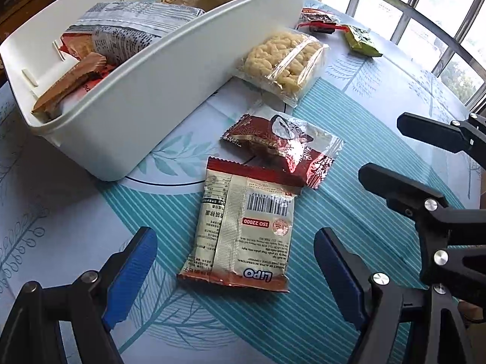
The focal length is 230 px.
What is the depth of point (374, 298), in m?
0.062
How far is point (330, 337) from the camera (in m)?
0.116
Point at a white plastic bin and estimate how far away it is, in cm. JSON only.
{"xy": [135, 108], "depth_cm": 12.1}
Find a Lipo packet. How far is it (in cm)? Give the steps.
Location: (241, 244)
Opposite edges: (198, 218), (291, 232)
Size in the image = √((291 − 198)² + (232 − 218)²) = 94 px
Physical size ≈ 5.8 cm
Depth = focal length × physical size ÷ size in the image = 230 × 5.8 ÷ 94 = 14.2 cm
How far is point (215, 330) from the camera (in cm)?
12.0
